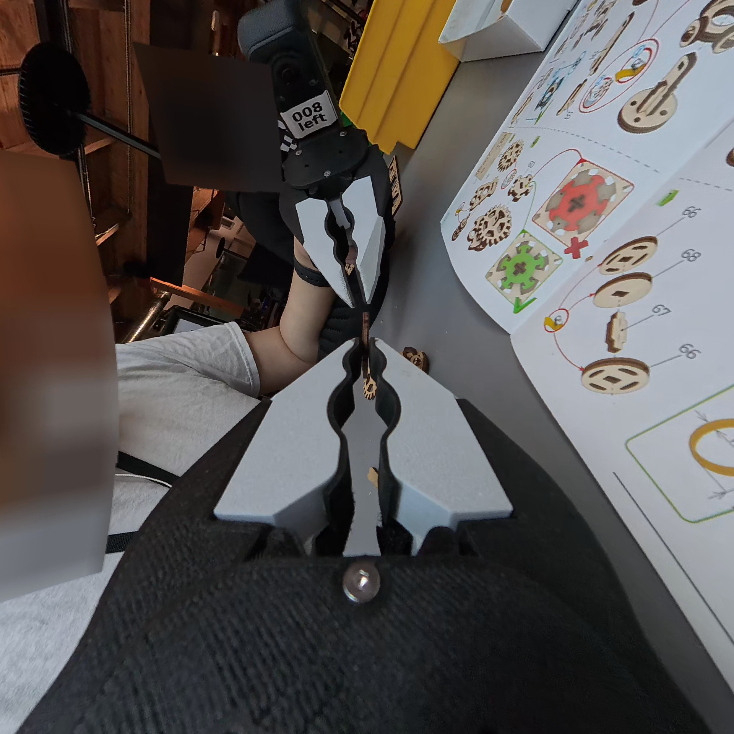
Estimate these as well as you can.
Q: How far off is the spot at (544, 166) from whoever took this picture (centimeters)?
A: 13.4 centimeters.
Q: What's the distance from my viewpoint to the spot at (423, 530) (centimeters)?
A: 6.9 centimeters.
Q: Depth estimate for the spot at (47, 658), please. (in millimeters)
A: 218 millimeters.
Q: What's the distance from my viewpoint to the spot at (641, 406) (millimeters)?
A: 86 millimeters.
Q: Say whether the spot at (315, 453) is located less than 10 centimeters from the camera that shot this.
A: Yes.
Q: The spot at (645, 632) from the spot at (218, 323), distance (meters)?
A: 1.058 meters.
